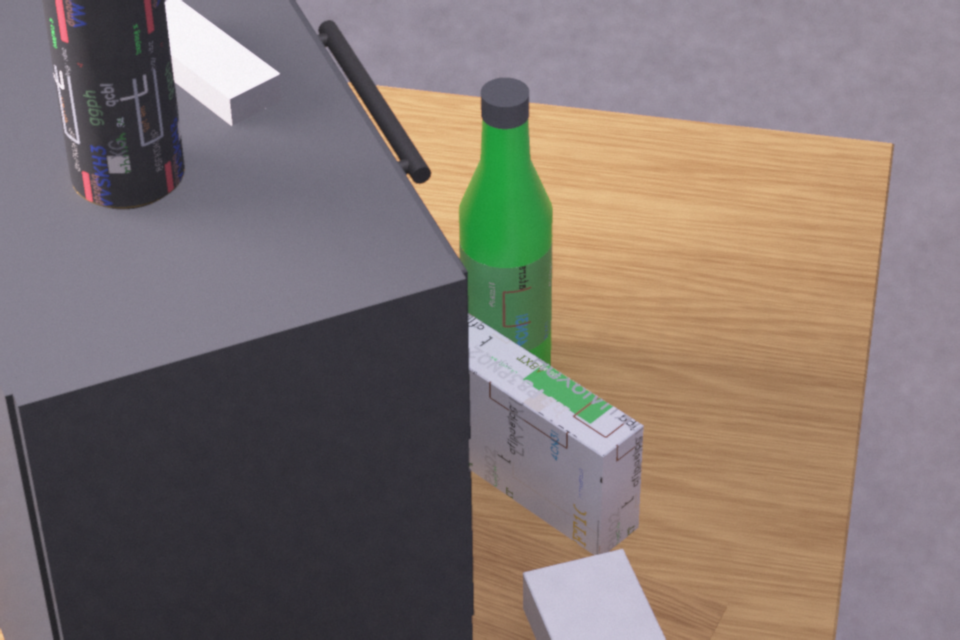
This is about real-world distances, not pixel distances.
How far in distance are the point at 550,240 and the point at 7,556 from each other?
444 millimetres

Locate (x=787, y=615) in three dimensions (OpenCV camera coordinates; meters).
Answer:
(0.186, 0.179, 1.473)

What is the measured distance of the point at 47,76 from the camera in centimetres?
119.6

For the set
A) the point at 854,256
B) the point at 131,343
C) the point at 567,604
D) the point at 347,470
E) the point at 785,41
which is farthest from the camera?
the point at 785,41

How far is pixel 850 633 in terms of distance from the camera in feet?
7.634

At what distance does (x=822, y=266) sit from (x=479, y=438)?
0.318 metres

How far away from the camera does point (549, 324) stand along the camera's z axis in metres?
1.597

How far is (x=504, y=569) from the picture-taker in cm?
150.2

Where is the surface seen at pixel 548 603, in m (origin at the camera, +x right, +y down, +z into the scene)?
(0.040, 0.167, 1.438)

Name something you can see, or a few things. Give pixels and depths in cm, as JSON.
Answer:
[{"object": "box", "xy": [552, 443], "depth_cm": 147.8}, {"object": "block", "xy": [218, 67], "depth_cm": 117.3}]

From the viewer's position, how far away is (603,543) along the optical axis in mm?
1500

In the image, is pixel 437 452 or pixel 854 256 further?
pixel 854 256

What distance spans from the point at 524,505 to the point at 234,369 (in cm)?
50.6

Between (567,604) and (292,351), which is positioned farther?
(567,604)

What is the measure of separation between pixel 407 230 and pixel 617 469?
40.1 cm

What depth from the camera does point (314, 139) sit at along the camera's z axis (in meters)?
1.157

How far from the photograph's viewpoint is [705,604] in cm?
148.0

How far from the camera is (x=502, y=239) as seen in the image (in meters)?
1.522
